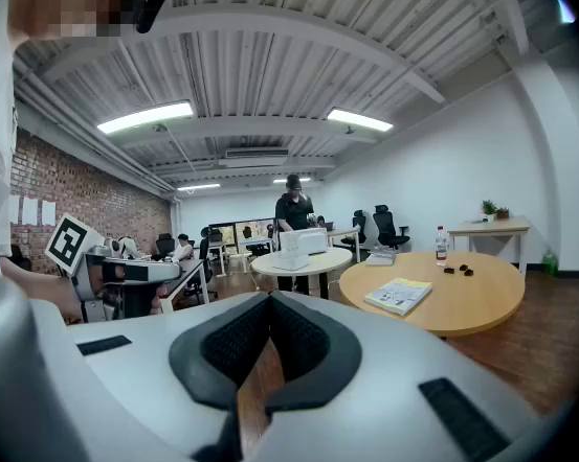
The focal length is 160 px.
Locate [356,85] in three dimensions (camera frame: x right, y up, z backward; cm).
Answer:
(109.3, 216.3, -175.5)

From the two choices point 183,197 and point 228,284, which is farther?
point 183,197

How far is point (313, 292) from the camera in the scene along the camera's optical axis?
7.730ft

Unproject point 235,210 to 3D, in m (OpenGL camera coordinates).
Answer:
(-1.793, 0.660, -4.980)

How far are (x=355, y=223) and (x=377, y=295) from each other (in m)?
3.930

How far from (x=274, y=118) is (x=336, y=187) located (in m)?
3.178

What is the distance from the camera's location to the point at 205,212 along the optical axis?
185.58 inches

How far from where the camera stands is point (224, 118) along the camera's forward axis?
81.12 inches

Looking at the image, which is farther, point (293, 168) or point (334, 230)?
point (293, 168)

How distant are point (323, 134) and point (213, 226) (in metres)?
4.202

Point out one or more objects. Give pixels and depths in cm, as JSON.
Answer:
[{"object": "person", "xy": [294, 206], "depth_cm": 178.1}, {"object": "book", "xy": [399, 295], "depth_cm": 58.3}]

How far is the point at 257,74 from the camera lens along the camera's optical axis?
1410mm

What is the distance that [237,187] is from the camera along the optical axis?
15.671 ft

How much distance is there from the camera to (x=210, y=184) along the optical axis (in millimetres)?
4170

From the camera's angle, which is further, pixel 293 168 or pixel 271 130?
pixel 293 168

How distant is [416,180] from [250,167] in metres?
3.778

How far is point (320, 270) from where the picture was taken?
1156mm

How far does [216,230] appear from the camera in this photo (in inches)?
194.40
